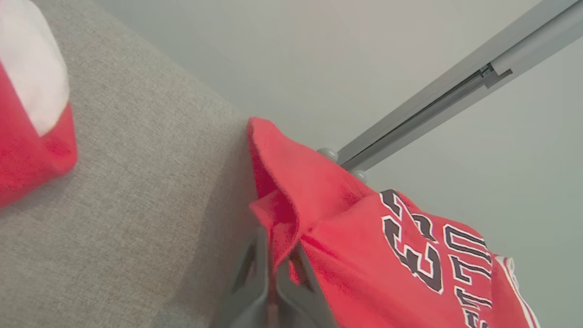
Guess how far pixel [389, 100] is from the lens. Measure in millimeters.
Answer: Somewhere near 513 mm.
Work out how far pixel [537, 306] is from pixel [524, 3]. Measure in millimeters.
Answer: It's about 735 mm.
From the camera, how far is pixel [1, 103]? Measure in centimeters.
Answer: I'd estimate 10.7 cm.
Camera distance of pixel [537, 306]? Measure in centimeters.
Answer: I'd estimate 82.6 cm.
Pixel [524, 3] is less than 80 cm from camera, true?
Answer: yes
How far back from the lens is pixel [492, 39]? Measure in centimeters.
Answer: It's about 44.8 cm away.
